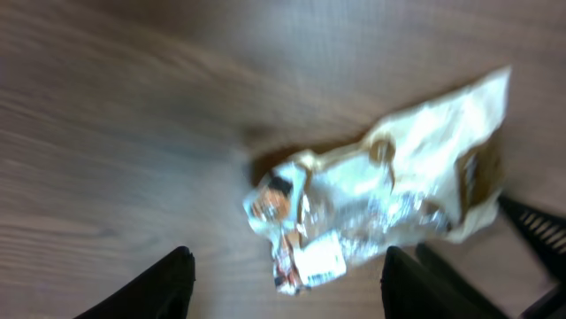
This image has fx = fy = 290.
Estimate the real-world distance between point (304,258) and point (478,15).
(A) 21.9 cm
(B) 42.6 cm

A

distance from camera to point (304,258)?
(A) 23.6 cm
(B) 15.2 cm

A

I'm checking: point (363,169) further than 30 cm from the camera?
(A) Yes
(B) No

B

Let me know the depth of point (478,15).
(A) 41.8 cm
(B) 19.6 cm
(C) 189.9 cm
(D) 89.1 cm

B

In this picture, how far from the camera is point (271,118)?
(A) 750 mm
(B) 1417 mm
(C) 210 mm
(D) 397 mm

C

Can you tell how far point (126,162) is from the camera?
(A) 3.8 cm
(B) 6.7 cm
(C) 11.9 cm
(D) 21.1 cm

D

